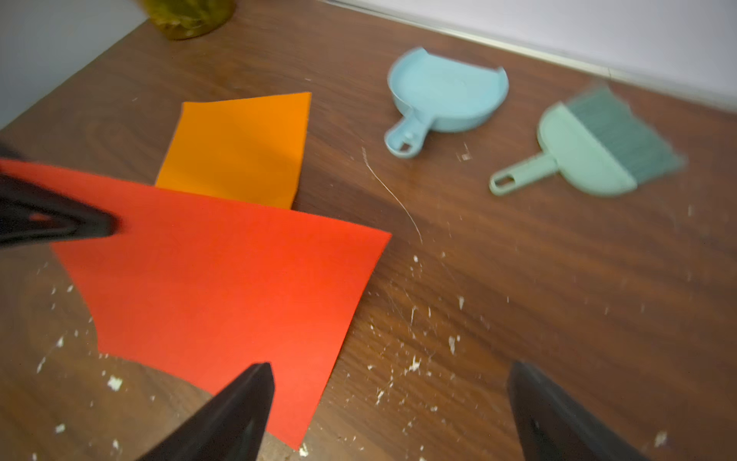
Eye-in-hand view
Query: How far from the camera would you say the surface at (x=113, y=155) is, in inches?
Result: 15
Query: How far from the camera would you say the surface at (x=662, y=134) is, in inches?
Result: 12
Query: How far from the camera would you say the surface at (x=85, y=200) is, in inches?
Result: 5
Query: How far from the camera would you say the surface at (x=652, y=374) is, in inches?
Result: 8
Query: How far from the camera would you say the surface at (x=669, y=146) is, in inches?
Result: 12
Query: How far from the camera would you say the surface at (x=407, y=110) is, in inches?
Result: 13
